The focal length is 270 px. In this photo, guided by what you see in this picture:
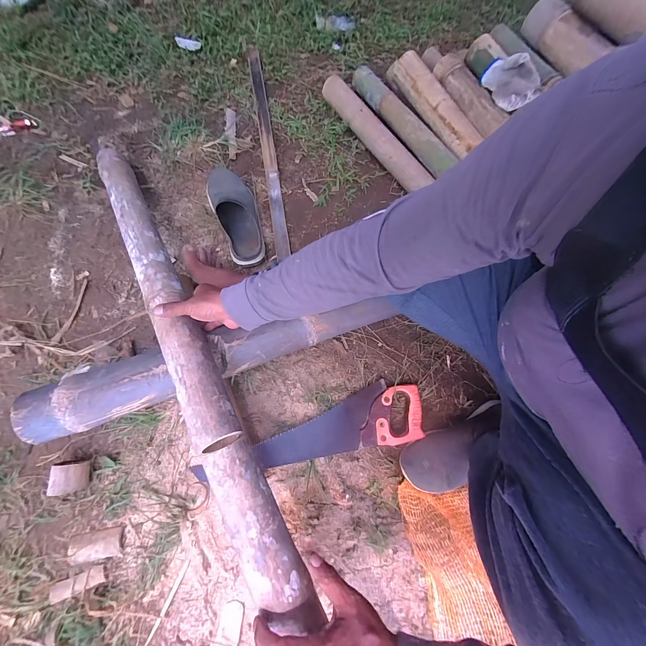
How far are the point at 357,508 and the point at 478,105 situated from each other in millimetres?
975

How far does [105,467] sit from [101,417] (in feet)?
0.729

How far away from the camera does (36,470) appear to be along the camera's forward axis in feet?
1.931

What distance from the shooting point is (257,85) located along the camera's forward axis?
83.8 cm

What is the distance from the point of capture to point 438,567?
0.477 metres

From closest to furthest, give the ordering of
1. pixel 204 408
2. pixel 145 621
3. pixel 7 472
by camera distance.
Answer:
1. pixel 204 408
2. pixel 145 621
3. pixel 7 472

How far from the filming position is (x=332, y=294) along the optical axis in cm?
36.5

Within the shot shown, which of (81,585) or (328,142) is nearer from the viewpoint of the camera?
(81,585)

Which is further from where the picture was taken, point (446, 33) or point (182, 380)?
point (446, 33)

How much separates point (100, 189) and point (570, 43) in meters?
1.201

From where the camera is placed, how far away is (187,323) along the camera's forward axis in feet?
1.522

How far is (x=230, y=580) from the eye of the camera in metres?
0.519

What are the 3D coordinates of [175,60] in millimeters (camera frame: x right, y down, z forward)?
(-482, -856, 888)

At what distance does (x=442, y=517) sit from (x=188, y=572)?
1.664ft

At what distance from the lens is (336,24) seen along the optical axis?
3.239 ft

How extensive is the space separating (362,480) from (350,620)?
258 millimetres

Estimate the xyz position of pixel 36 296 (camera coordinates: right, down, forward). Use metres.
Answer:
(-0.692, -0.064, 0.658)

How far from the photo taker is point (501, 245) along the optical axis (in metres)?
0.220

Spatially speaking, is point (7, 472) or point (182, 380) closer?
point (182, 380)

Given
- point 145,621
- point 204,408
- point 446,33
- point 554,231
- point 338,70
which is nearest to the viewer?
point 554,231

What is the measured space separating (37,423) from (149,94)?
0.974m

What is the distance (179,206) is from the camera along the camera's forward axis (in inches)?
29.06

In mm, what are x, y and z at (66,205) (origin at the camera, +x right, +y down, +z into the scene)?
(-674, -309, 716)
